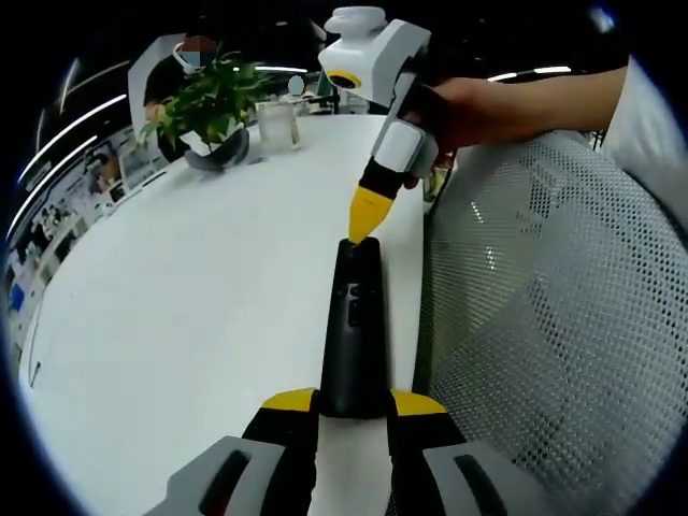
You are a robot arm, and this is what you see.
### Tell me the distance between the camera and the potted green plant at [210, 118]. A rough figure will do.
15 inches

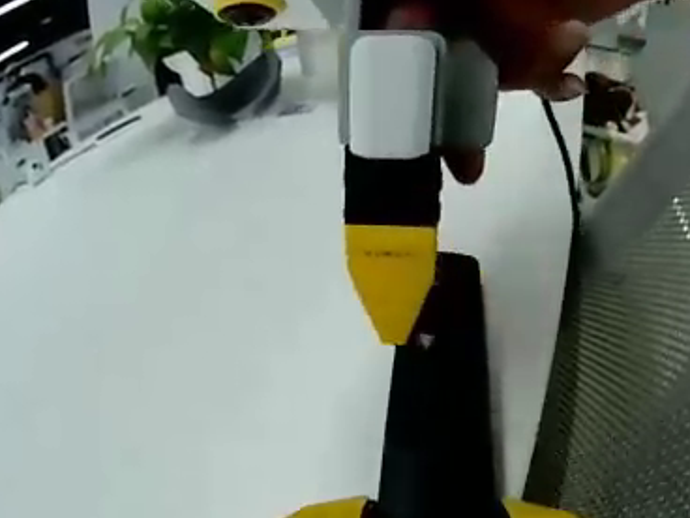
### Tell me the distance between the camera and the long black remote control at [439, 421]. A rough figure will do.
5 inches

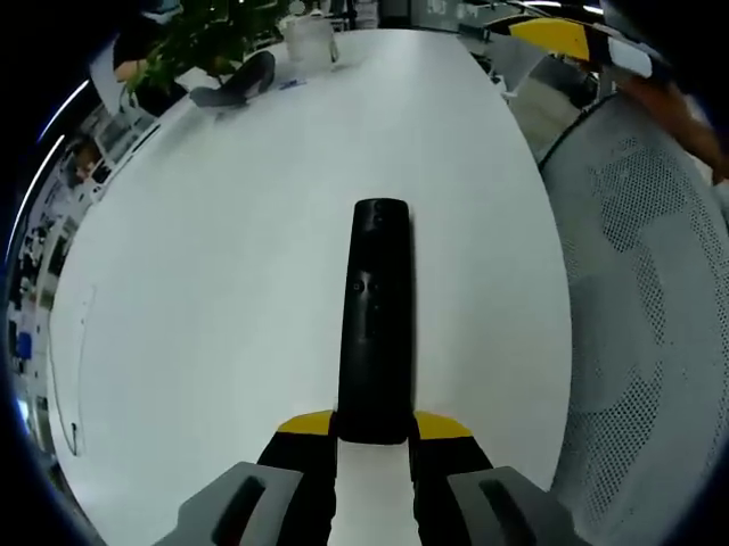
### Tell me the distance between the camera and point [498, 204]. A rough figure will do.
7 inches

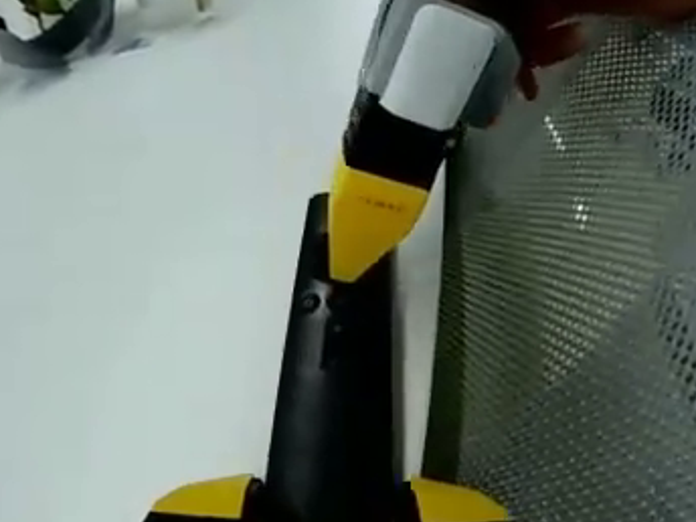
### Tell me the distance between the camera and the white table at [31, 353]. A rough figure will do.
6 inches

